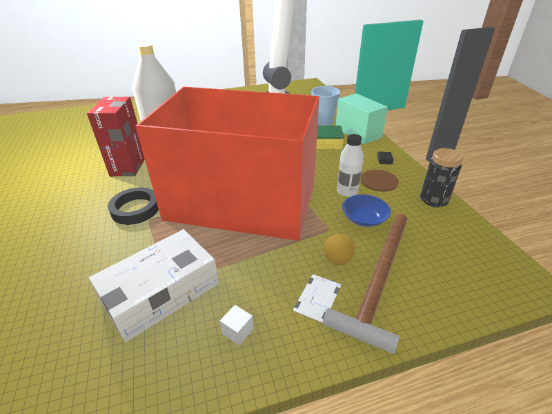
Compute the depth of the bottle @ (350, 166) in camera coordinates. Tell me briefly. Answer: Approximately 0.778 m.
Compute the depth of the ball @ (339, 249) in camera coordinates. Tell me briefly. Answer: Approximately 0.626 m.
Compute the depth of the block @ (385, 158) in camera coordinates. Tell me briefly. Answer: Approximately 0.926 m.
